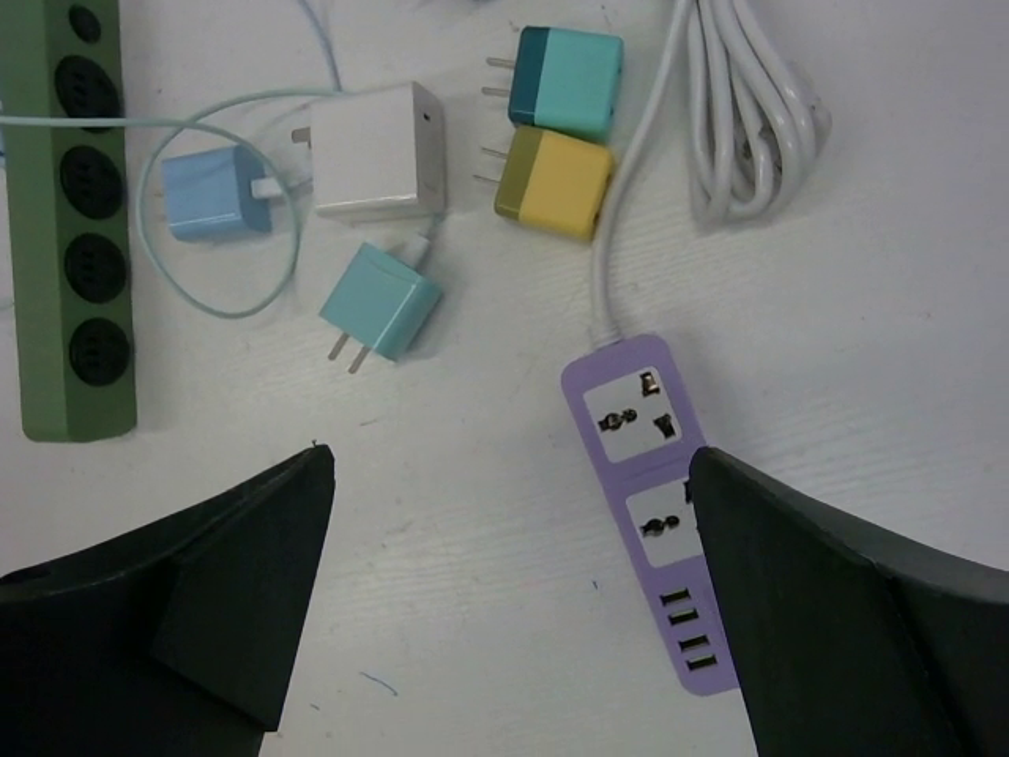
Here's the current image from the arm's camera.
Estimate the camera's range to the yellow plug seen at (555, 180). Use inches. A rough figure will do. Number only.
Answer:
11
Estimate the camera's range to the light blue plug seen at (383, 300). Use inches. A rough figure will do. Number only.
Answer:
11
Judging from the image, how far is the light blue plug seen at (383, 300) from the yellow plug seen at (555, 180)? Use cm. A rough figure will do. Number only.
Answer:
9
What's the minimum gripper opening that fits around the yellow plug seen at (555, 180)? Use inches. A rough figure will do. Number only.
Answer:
2
